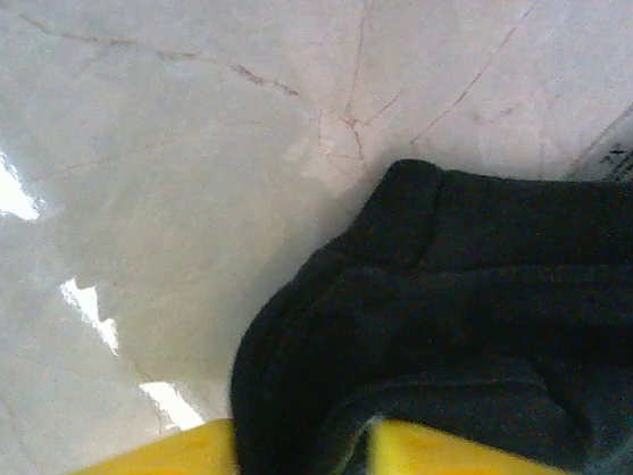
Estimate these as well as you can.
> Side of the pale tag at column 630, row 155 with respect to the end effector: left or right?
Right.
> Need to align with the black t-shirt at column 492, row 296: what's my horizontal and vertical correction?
Right by 38 mm, up by 29 mm.
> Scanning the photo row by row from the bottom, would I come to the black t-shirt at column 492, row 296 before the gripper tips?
No.
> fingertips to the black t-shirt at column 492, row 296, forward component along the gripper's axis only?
About 10 mm.
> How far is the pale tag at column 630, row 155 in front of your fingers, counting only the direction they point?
About 36 mm.
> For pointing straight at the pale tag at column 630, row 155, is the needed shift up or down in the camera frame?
Up.
